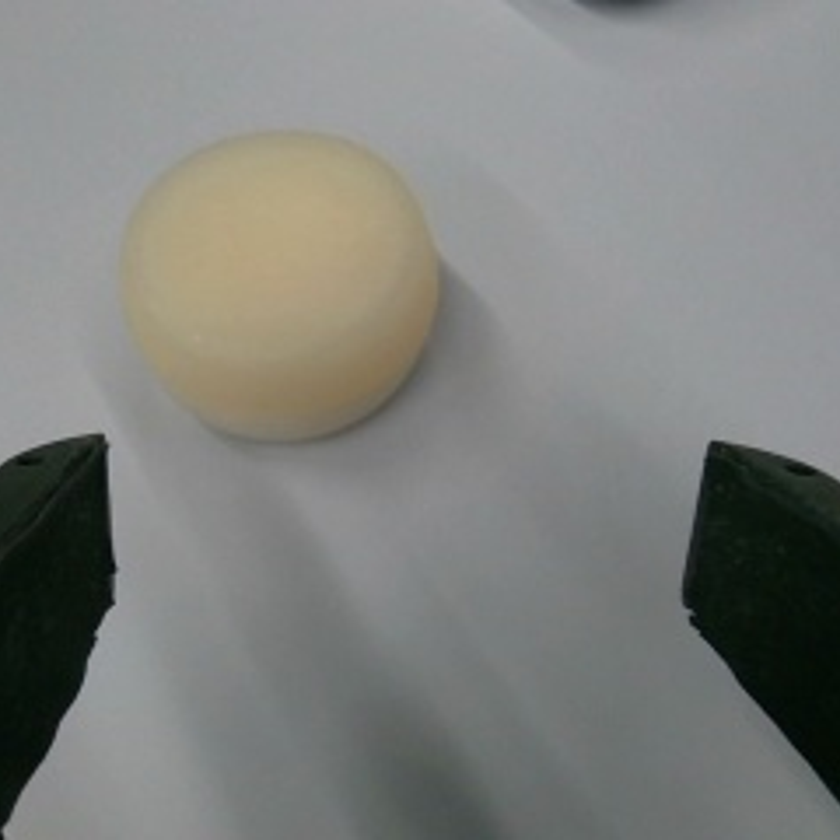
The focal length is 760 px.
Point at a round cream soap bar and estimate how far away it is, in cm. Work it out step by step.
Location: (281, 260)
Endpoints: (124, 287), (435, 287)
Apparent span = 435 - 124 = 311 px
Real span: about 6.3 cm
Depth = focal length * real span / apparent span = 760 * 6.3 / 311 = 15.4 cm
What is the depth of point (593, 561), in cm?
15.0
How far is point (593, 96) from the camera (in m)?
0.209
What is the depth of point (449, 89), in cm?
21.5
